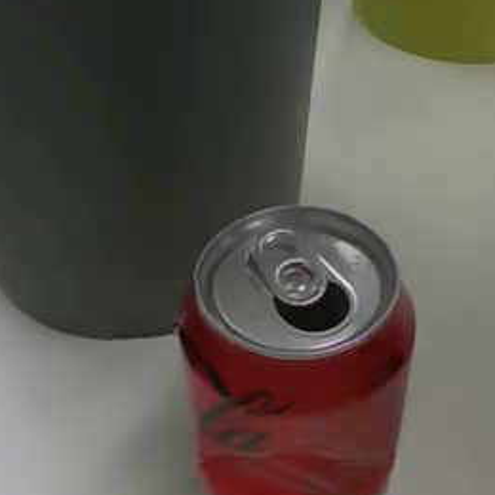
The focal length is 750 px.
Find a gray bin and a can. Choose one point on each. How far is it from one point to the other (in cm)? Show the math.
Gray bin: pixel (101, 12), depth ≈ 21.6 cm
Can: pixel (297, 355), depth ≈ 18.3 cm
Difference in the image plane ≈ 11.5 cm
Depth difference = 21.6 - 18.3 = 3.3 cm
Total distance = √(difference in the image plane² + depth difference²) = √(11.5² + 3.3²) = 12.0 cm
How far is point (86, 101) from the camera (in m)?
0.24
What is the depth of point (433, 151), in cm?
44.2
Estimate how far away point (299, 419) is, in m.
0.19
